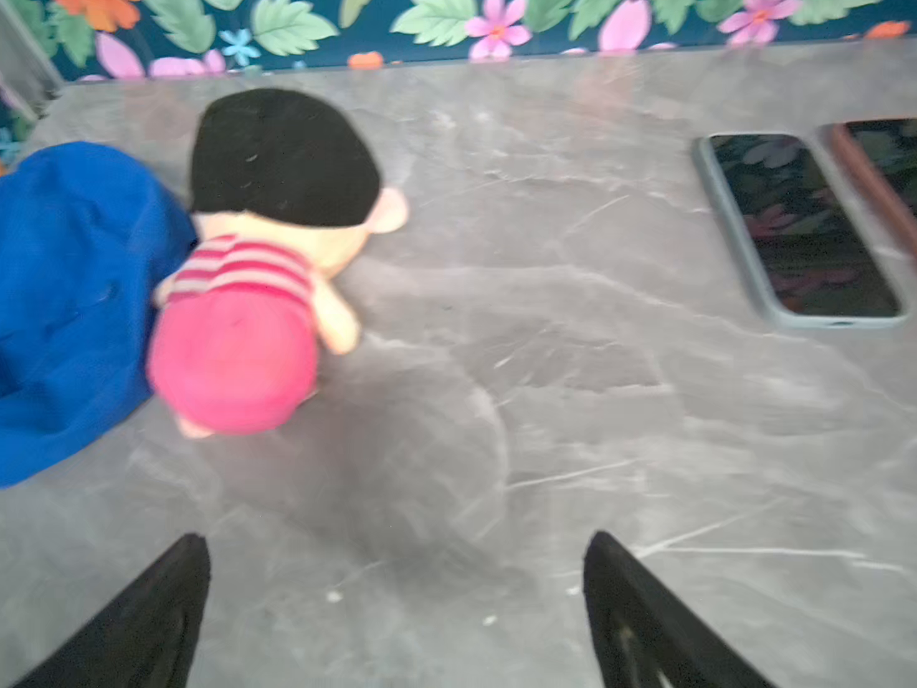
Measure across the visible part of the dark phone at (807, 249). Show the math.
Actual span ≈ 14.5 cm
Endpoints: (740, 134), (848, 317)
Span in pixels = √((848 - 740)² + (317 - 134)²) = 212 px
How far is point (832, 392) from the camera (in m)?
0.23
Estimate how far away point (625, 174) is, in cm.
31.1
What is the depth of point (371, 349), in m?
0.25
